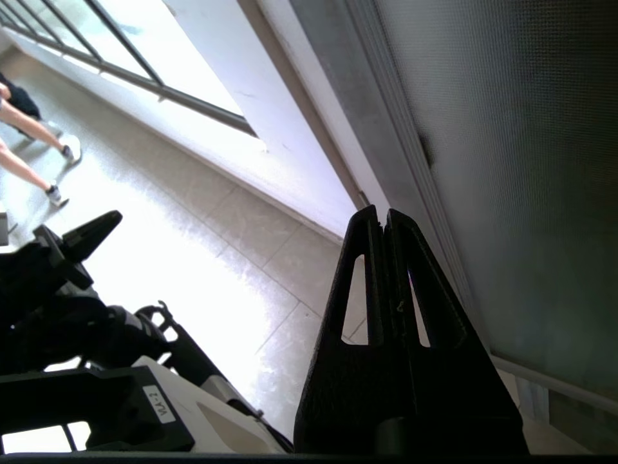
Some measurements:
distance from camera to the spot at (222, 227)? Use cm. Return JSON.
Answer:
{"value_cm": 227}
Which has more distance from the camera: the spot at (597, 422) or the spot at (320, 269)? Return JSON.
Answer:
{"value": "spot at (320, 269)"}
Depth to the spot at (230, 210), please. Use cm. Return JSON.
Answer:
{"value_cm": 232}
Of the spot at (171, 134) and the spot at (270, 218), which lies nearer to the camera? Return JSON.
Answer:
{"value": "spot at (270, 218)"}
